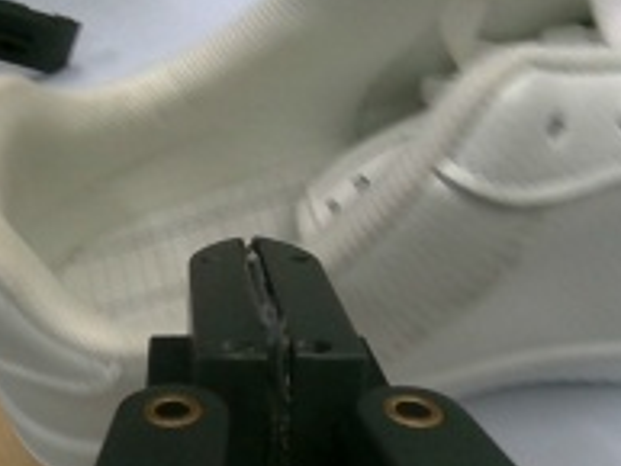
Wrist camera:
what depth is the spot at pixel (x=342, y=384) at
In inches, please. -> roughly 3.1 in
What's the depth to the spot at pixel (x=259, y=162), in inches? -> roughly 7.1 in
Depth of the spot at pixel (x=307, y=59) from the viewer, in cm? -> roughly 16.8 cm
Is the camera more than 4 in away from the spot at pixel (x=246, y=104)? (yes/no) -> yes
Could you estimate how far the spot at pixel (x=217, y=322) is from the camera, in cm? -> roughly 8.6 cm
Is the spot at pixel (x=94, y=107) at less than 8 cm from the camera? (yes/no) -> no
